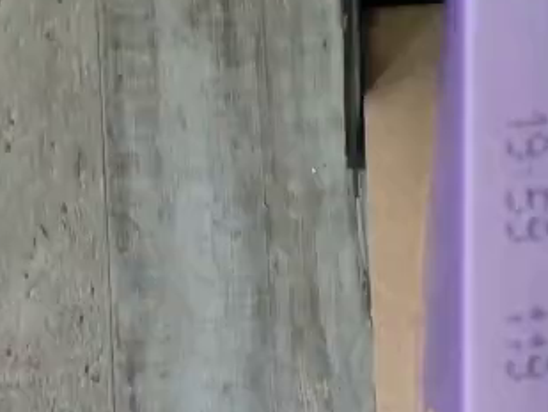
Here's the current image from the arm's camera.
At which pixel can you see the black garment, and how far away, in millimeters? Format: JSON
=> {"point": null, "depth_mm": null}
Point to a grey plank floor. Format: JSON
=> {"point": [41, 290]}
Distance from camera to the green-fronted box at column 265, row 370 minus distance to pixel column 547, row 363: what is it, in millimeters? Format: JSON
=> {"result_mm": null}
